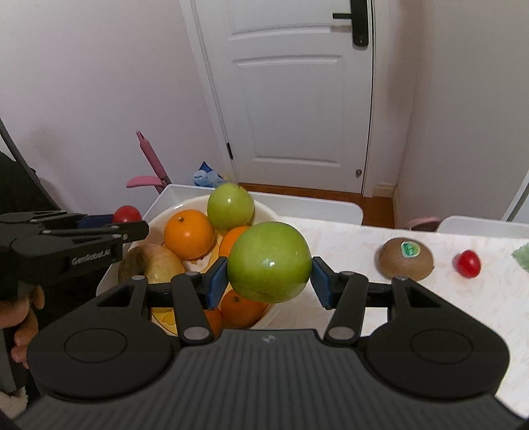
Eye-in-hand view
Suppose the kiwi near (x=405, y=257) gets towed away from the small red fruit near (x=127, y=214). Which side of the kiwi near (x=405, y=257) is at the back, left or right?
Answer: left
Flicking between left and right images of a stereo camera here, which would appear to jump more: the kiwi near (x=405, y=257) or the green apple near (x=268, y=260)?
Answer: the green apple
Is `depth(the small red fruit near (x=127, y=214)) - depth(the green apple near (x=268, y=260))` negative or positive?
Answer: positive
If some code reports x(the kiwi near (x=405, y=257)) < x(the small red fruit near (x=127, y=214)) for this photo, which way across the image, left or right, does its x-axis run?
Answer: left
